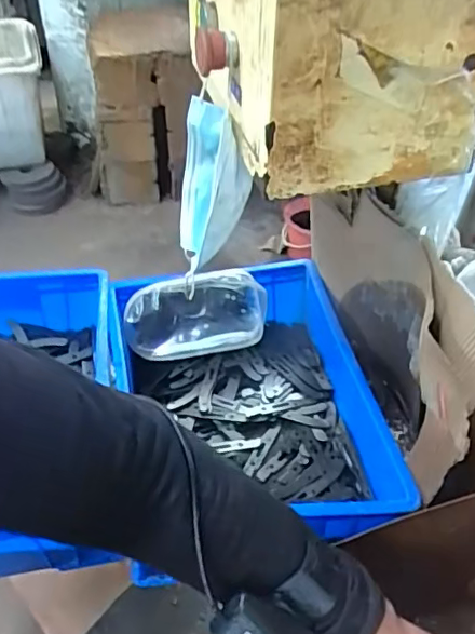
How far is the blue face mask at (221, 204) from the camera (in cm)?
61.3
